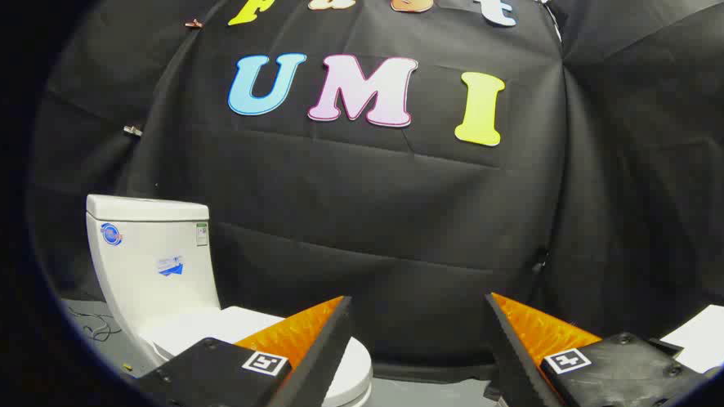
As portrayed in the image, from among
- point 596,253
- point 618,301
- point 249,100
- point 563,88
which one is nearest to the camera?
point 618,301

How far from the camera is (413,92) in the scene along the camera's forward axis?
78.1 cm

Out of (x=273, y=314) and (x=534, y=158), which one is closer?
(x=534, y=158)

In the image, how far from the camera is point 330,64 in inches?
33.11

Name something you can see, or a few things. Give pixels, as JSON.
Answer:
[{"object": "thin dark cable", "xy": [96, 328]}, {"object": "white toilet", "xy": [161, 282]}]

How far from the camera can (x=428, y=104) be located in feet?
2.528

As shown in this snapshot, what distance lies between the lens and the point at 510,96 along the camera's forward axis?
72.5 centimetres

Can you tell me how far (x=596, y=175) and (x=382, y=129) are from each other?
2.219 feet

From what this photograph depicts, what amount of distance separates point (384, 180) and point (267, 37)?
2.976 ft

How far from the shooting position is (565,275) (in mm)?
611

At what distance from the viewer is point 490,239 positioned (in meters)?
0.725

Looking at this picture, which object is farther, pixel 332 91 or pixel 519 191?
pixel 332 91

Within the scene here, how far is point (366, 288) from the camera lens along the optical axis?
0.779m

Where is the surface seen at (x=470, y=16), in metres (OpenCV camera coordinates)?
(0.383, -0.864, 0.757)

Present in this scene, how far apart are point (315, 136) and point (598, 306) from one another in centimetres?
103.3

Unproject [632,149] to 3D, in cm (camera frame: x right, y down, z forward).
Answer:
(68.9, -15.2, 41.5)

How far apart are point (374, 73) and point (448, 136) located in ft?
1.180

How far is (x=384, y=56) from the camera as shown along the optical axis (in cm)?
81.2
